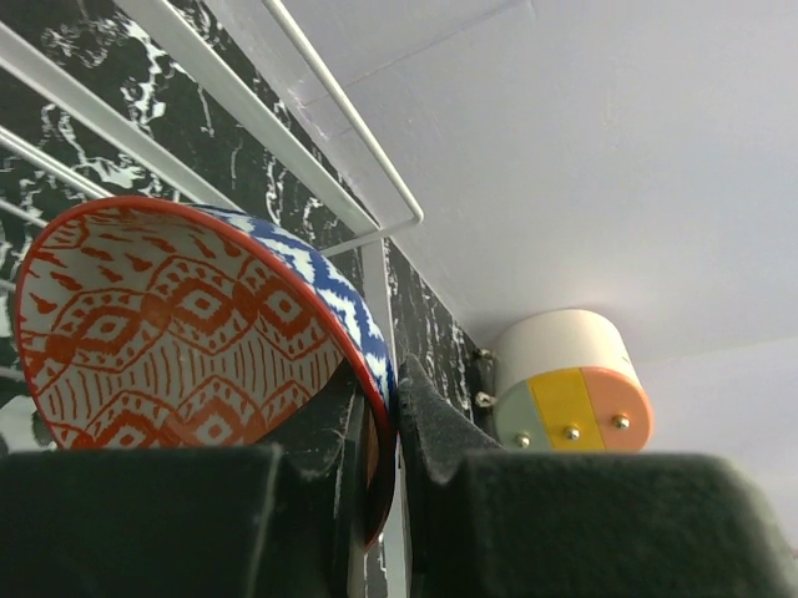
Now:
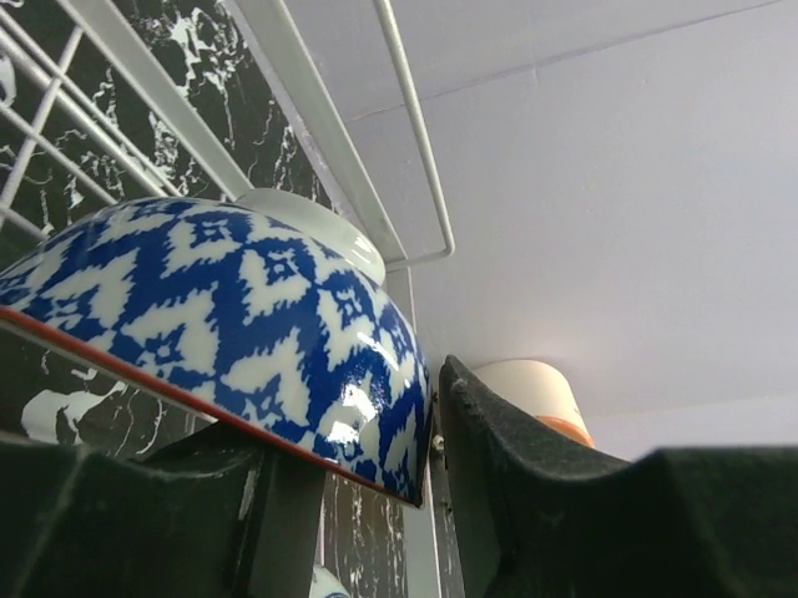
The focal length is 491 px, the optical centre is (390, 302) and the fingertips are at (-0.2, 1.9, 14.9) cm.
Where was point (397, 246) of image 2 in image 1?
[365, 219]
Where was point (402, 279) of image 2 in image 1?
[376, 253]
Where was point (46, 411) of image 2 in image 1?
[21, 415]
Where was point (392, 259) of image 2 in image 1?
[364, 232]
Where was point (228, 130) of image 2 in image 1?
[205, 118]
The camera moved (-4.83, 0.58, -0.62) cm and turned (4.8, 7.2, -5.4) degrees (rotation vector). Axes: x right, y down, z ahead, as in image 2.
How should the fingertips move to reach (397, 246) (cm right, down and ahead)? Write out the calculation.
In image 1: (365, 219)
Lens distortion: small
Corrected for the turn = (365, 219) rotated by (-4.8, -7.2, 5.4) degrees = (309, 255)
Parallax in x = 309 − 397 = -88 px
Pixels from centre = 309 − 390 = -81 px
Depth = (focal length × move right − pixels from centre × move ahead) / parallax = (491 × (-4.83) − (-81) × (-0.62)) / (-88) = (-2371.53 − 50.22) / (-88) = -2421.75 / (-88) = 27.5 cm
Right of the camera = (x − centre x) × depth / focal length = (397 − 390) × 27.5 / 491 = 0.4 cm
Down from the camera = (y − centre y) × depth / focal length = (246 − 302) × 27.5 / 491 = -3.1 cm
From the fingertips = (right, down, depth) − fingertips = (0.4, -3.1, 27.5) − (-0.2, 1.9, 14.9) = (0.6, -5.0, 12.6) cm
Would closing now pinch that exact spot? no
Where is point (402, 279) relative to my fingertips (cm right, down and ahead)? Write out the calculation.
In image 1: (376, 253)
Lens distortion: small
Corrected for the turn = (376, 253) rotated by (-4.8, -7.2, 5.4) degrees = (317, 290)
Parallax in x = 317 − 402 = -85 px
Pixels from centre = 317 − 390 = -73 px
Depth = (focal length × move right − pixels from centre × move ahead) / parallax = (491 × (-4.83) − (-73) × (-0.62)) / (-85) = (-2371.53 − 45.26) / (-85) = -2416.79 / (-85) = 28.4 cm
Right of the camera = (x − centre x) × depth / focal length = (402 − 390) × 28.4 / 491 = 0.7 cm
Down from the camera = (y − centre y) × depth / focal length = (279 − 302) × 28.4 / 491 = -1.3 cm
From the fingertips = (right, down, depth) − fingertips = (0.7, -1.3, 28.4) − (-0.2, 1.9, 14.9) = (0.9, -3.2, 13.5) cm
Would closing now pinch that exact spot? no
